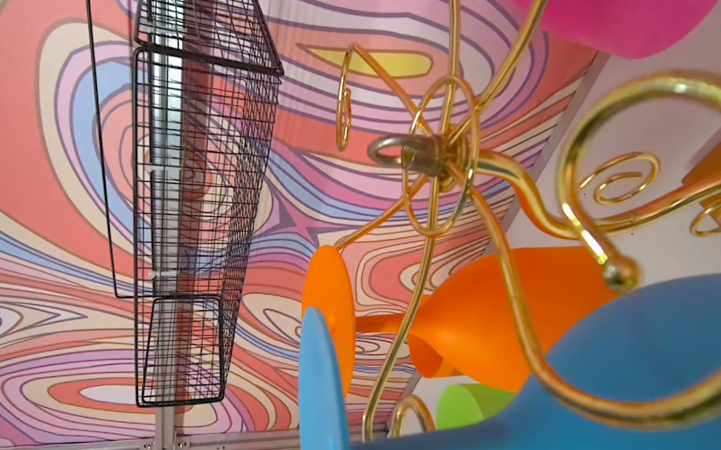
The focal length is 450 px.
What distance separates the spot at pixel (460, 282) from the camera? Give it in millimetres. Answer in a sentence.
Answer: The camera is 246 millimeters from the spot at pixel (460, 282).
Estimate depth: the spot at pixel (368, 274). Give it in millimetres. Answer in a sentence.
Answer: The depth is 694 millimeters.
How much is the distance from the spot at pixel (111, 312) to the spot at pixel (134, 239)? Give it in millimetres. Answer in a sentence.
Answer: I'd say 175 millimeters.
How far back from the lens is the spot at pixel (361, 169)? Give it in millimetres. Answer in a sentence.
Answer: It's roughly 576 millimeters from the lens.
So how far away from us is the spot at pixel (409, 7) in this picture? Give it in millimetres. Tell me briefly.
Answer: 467 millimeters.
